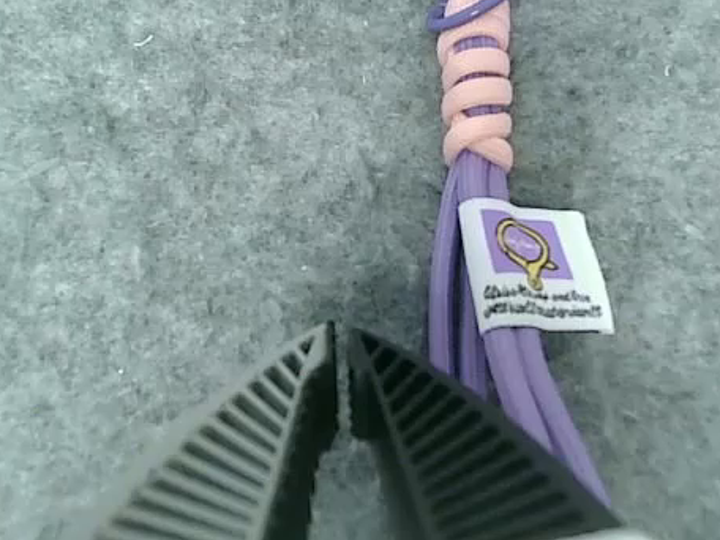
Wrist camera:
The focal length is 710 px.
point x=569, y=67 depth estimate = 6.6 inches.
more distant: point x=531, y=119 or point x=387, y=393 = Point x=531, y=119.
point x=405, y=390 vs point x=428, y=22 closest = Point x=405, y=390.
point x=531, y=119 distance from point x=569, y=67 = 0.7 inches.
